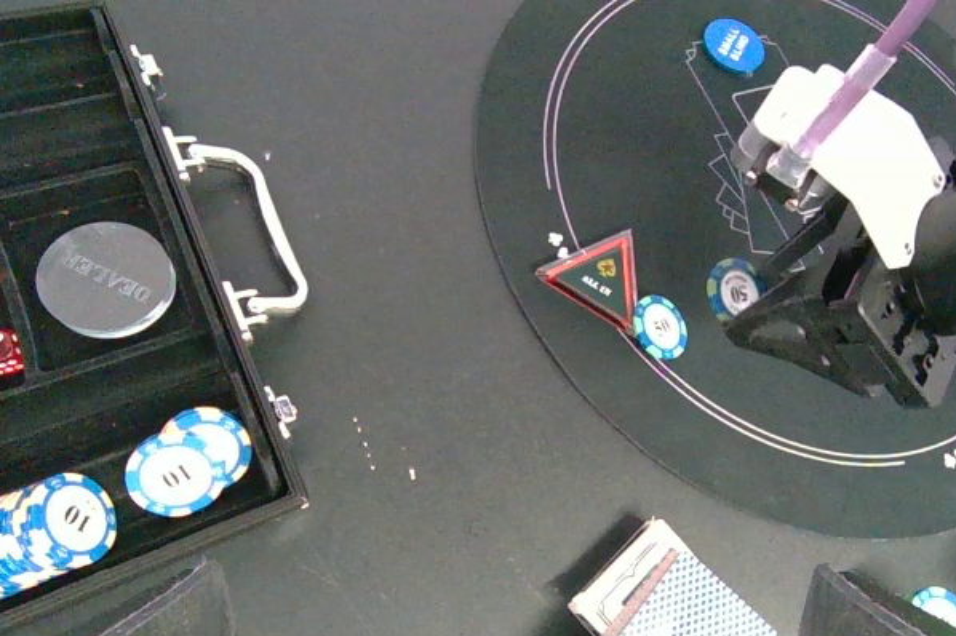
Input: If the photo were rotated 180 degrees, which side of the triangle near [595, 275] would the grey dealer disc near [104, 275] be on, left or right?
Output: Right.
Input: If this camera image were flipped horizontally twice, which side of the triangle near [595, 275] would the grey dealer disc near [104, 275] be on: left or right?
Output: Left.
